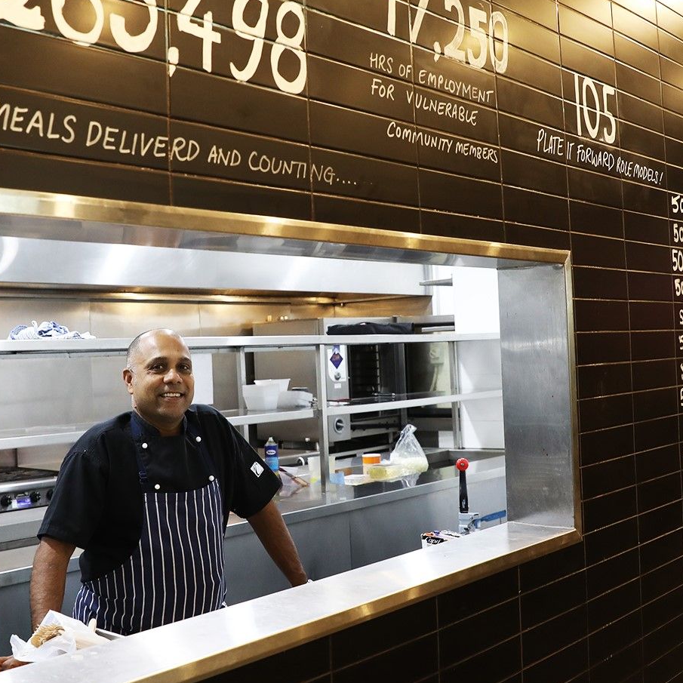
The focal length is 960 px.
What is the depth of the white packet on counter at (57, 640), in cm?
163.7
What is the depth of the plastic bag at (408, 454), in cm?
498.0
